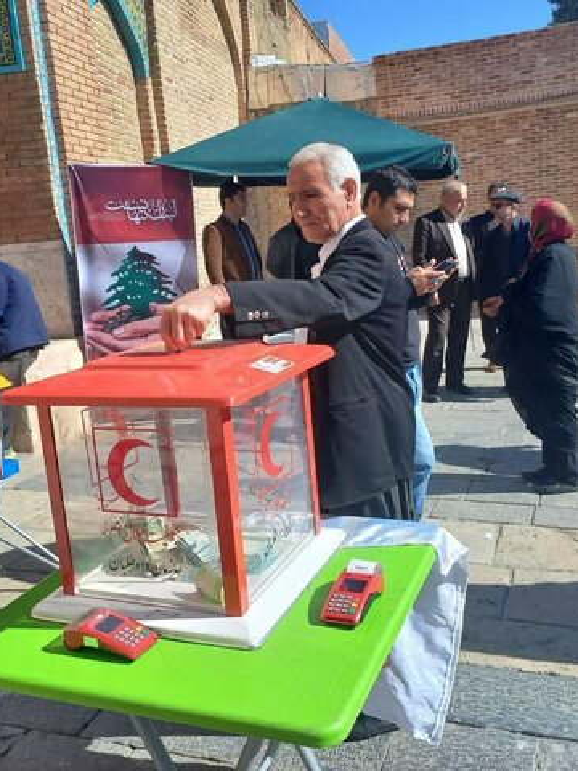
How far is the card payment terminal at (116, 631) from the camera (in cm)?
147.1
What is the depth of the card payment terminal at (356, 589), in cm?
158.5
